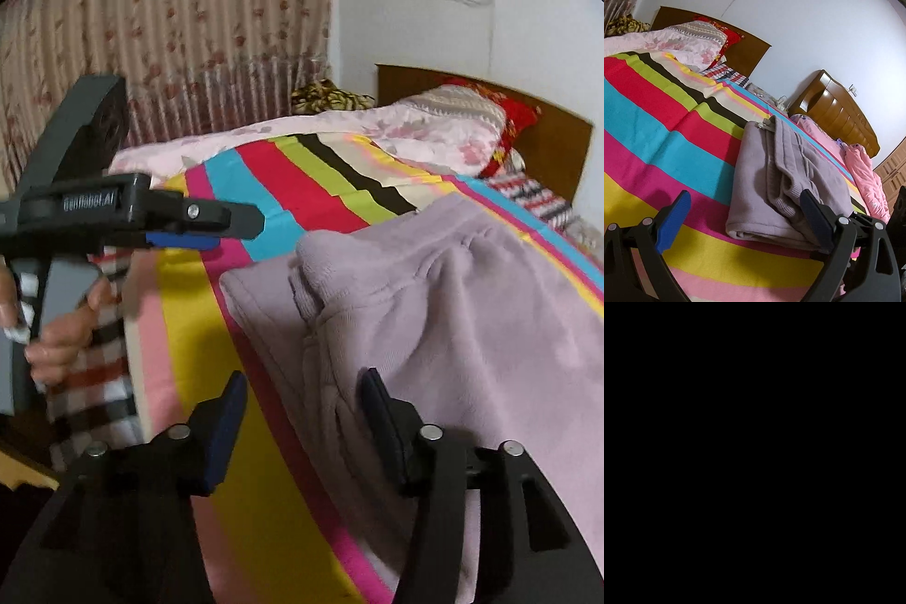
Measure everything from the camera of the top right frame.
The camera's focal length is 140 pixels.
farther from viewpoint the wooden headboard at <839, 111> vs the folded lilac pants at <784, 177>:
the wooden headboard
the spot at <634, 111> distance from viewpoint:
0.15 m
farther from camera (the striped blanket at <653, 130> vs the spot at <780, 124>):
the spot at <780, 124>
